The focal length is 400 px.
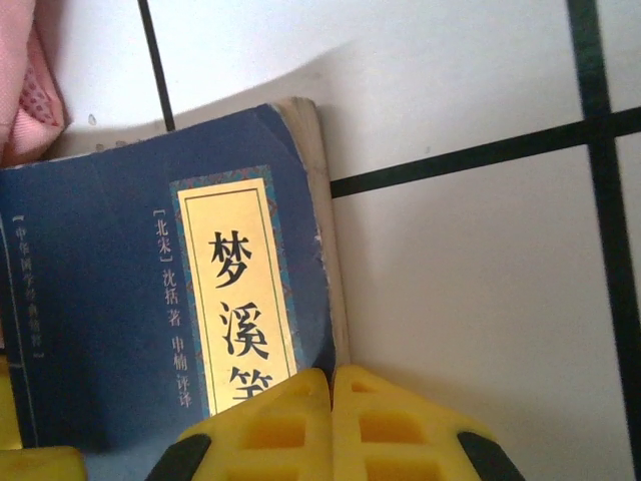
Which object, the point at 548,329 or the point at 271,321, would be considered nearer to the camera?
the point at 548,329

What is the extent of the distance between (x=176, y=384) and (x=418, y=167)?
8.8 cm

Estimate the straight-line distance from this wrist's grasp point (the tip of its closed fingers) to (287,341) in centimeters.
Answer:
1.5

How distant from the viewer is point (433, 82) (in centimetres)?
7.6

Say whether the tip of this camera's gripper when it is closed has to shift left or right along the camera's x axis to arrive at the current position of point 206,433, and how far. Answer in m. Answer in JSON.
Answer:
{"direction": "left", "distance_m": 0.021}

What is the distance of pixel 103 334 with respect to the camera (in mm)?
122

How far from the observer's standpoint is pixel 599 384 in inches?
2.78

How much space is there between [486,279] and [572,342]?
18 millimetres

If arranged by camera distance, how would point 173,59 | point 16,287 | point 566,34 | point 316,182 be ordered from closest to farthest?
point 566,34
point 316,182
point 173,59
point 16,287

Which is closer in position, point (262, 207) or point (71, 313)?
point (262, 207)

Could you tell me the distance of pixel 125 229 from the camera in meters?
0.113

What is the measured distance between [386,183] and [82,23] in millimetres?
115

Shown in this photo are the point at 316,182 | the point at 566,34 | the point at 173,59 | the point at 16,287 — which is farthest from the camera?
the point at 16,287

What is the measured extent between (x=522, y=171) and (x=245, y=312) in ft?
0.224

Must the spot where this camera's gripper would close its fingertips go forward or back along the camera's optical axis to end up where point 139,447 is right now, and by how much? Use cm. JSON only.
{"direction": "forward", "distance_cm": 3.0}

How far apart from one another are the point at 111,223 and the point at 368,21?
88 millimetres

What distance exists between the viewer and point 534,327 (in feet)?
0.245

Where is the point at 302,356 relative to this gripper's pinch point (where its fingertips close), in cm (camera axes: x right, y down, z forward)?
(-0.6, -0.8, 0.0)

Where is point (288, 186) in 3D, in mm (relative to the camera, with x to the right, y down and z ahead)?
(-7, -13, 87)

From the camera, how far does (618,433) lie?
0.071 meters

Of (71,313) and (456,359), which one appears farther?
(71,313)

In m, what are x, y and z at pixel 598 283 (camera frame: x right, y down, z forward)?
(0.048, 0.007, 0.068)

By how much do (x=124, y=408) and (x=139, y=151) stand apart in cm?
7.9

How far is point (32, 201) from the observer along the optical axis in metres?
0.128

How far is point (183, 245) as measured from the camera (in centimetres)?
10.4

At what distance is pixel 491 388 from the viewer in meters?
0.081

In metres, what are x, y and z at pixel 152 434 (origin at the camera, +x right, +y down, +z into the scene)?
(-0.051, 0.058, 0.120)
